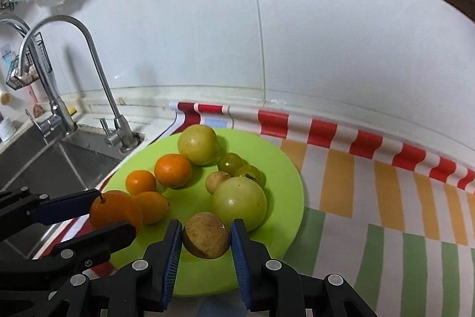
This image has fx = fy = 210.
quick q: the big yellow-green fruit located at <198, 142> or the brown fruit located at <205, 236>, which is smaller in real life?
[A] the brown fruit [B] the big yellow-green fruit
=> [A]
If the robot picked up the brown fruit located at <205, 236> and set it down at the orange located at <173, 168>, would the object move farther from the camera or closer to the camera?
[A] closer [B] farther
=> [B]
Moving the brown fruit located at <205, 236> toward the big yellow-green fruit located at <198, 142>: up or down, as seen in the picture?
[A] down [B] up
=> [B]
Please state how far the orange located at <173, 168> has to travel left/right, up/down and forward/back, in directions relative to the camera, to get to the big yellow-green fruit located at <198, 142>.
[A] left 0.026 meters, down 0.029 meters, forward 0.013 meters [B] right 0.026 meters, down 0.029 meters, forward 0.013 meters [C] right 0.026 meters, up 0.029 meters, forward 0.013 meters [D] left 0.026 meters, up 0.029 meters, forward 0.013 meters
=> [C]
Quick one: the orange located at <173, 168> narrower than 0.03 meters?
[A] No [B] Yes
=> [A]
